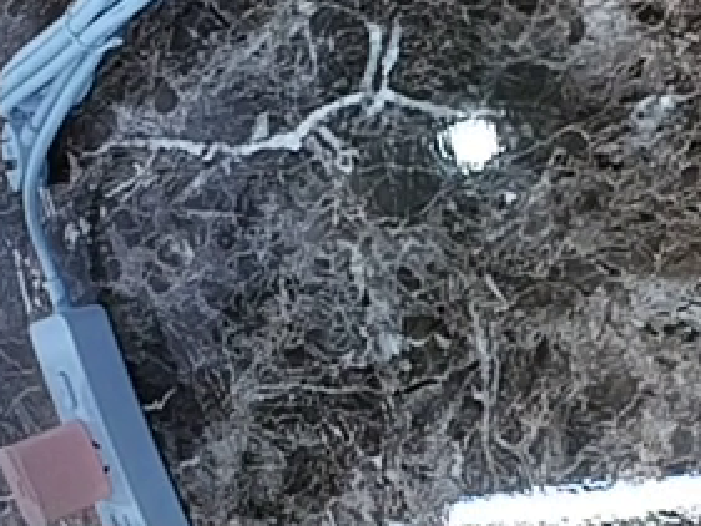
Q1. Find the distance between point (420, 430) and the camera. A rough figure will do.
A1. Approx. 32 cm

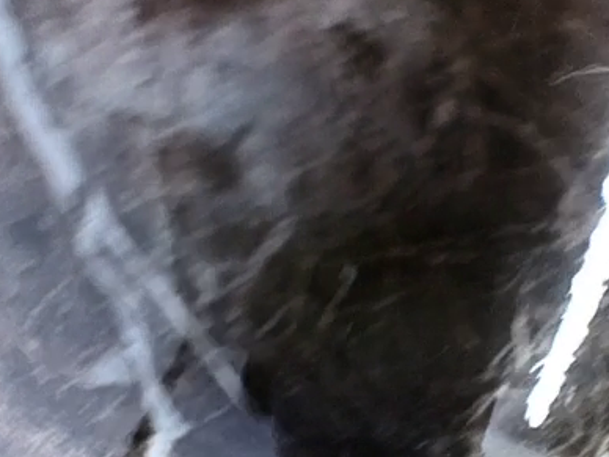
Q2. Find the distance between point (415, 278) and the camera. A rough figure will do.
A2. Approx. 7 cm

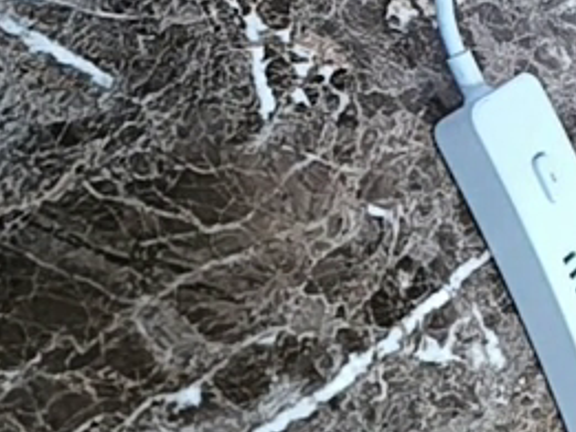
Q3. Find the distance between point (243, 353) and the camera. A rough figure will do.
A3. Approx. 24 cm

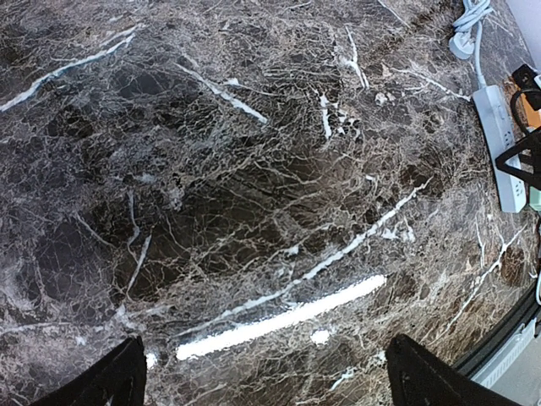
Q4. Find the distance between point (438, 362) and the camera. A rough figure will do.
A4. Approx. 7 cm

